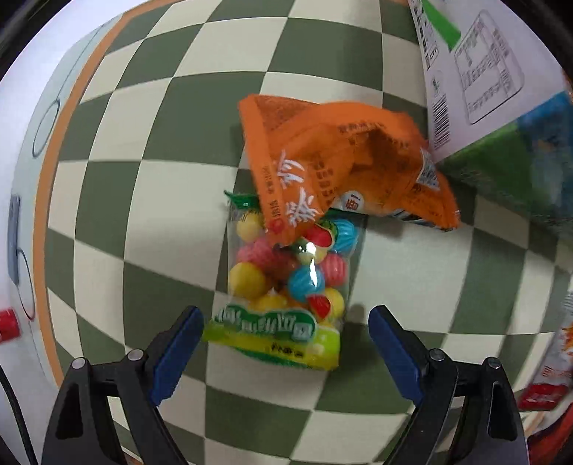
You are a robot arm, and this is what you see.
What's the length of the vector from the surface at (208, 243) to the surface at (331, 404)?
13.9 cm

Taking depth into account, what's the distance between the surface at (288, 268) and the surface at (408, 206)?
6.6 cm

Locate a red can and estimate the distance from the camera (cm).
Red can not found

Find the green-and-cream checked tabletop and give the pixel.
(142, 148)

